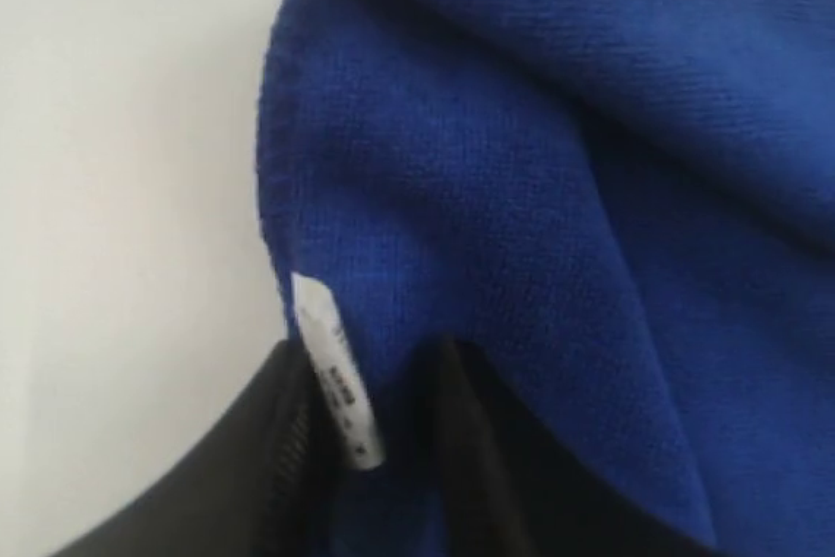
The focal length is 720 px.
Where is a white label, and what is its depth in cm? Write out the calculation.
Location: (316, 312)
Edge pixels: (303, 276), (370, 468)
Apparent span = √((370 - 303)² + (468 - 276)²) = 203 px
Actual span ≈ 3.0 cm
Depth = focal length × actual span / apparent span = 720 × 3.0 / 203 = 10.6 cm
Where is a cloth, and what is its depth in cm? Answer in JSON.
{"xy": [547, 122], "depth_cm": 11.9}
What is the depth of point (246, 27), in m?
0.13
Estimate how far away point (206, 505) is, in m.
0.07
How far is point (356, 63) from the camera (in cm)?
11.4
